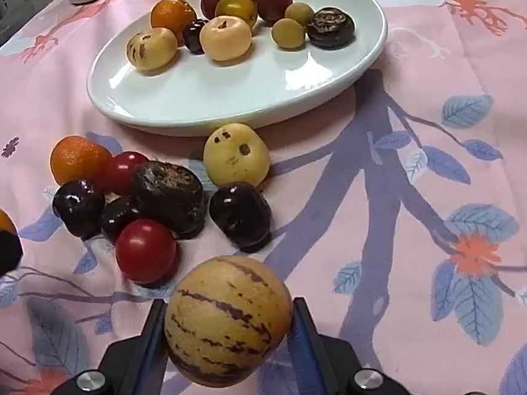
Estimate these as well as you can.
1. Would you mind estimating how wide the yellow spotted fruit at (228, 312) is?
3.9 cm
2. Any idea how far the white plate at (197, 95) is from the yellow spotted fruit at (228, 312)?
22.2 cm
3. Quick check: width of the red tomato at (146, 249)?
3.2 cm
